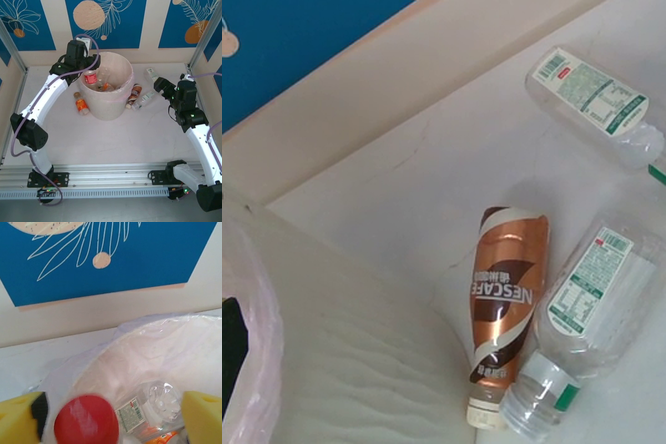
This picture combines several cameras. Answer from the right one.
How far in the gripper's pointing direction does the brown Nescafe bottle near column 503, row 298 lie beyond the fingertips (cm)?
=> 21.1
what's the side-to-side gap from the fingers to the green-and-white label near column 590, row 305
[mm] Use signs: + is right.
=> 73
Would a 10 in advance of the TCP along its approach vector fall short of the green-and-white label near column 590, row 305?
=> No
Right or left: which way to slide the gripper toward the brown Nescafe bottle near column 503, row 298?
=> right
